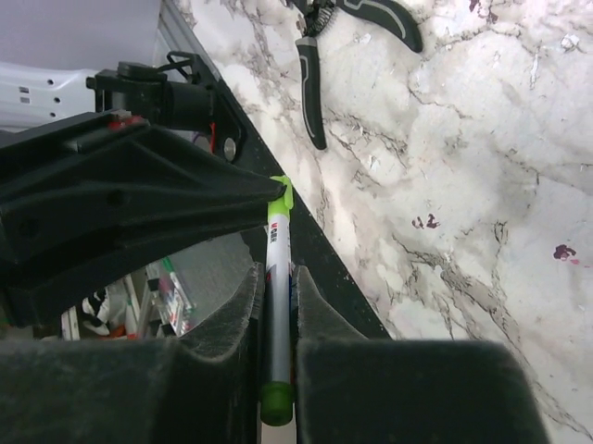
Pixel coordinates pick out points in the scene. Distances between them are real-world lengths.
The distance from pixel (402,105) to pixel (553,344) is 0.176 m.
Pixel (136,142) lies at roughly 0.177 m from the camera.
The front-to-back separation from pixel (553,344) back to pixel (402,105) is 0.063 m.
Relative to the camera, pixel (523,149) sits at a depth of 0.198 m.
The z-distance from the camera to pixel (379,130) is 0.278 m.
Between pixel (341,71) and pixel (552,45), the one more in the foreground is pixel (552,45).
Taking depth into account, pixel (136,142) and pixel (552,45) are 0.215 m apart.
